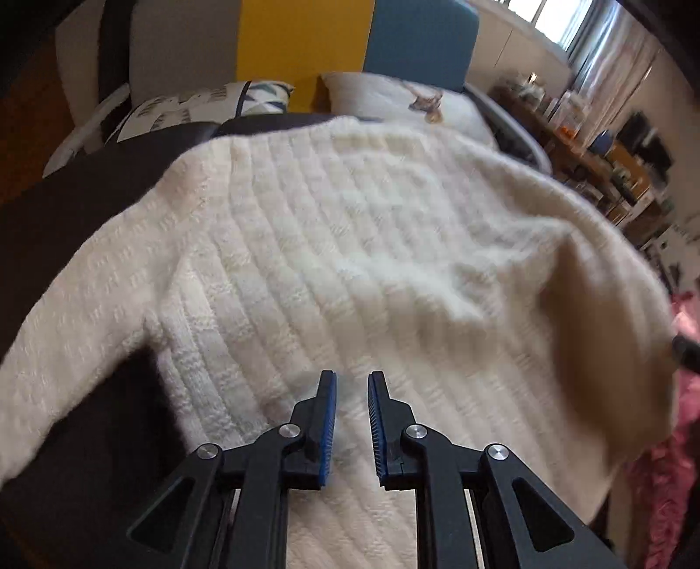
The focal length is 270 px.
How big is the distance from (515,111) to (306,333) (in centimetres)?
134.1

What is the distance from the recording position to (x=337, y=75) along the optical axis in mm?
608

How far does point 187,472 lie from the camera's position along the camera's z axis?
5.4 centimetres

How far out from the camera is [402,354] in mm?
165

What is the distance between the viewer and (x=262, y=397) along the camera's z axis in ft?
0.462

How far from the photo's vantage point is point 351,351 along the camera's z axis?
158 millimetres

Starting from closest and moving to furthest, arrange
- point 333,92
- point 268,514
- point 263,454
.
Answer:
point 268,514 < point 263,454 < point 333,92

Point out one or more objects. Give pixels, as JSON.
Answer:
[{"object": "sweater", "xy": [332, 244]}, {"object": "window", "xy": [564, 22]}, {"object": "dark bed cover", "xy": [65, 218]}]

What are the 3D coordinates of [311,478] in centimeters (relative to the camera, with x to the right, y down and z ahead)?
(-1.1, 4.8, 6.3)

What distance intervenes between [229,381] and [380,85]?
87.5cm

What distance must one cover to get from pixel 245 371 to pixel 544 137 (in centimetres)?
126.7

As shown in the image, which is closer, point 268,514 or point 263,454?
point 268,514

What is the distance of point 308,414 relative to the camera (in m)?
0.089

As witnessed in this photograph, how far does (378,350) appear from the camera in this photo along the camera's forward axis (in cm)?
16.2

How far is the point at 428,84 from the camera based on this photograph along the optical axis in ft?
2.266

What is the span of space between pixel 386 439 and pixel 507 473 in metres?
0.040

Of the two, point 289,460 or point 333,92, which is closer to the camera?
point 289,460

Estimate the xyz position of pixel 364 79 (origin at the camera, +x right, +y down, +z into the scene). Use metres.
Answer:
(0.047, -0.698, 0.614)
